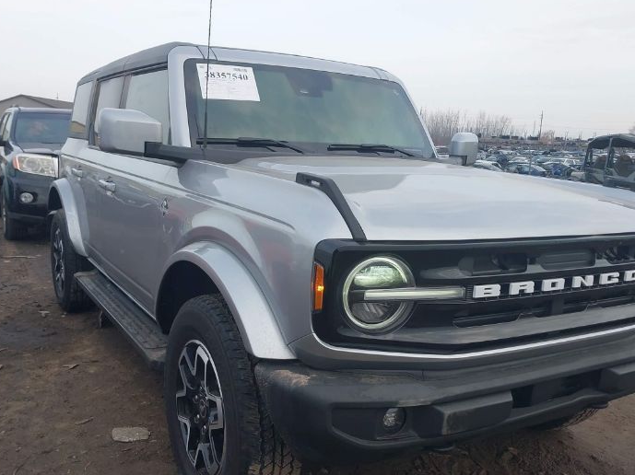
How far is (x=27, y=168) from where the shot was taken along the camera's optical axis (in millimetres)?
7964

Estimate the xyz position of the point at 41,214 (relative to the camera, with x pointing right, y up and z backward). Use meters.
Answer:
(-3.87, 0.33, -8.06)

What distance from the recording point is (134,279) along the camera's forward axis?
11.3 ft

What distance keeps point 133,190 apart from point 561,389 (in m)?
2.48

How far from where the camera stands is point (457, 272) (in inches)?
75.7

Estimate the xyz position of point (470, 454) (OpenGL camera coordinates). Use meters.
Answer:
(0.80, -1.13, -3.02)

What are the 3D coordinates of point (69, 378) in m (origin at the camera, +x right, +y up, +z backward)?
(-1.66, -0.94, -3.81)

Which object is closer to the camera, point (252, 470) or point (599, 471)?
point (252, 470)

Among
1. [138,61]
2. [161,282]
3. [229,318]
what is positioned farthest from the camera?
[138,61]

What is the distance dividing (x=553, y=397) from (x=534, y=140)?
3757 cm

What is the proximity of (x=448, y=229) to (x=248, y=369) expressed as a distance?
33.9 inches

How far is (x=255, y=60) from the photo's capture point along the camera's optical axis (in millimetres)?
3433

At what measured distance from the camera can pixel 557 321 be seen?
2.15 metres

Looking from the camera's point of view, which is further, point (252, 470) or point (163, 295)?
point (163, 295)

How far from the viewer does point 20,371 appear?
3879 millimetres

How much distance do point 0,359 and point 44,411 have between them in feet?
3.27

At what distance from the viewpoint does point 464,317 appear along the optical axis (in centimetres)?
200

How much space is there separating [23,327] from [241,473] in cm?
348

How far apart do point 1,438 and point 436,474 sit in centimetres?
226

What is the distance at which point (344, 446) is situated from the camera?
180 centimetres

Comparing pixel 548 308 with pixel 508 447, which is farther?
pixel 508 447

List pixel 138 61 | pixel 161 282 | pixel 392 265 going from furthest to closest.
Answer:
pixel 138 61 > pixel 161 282 > pixel 392 265

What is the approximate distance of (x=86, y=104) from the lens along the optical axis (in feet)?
16.2
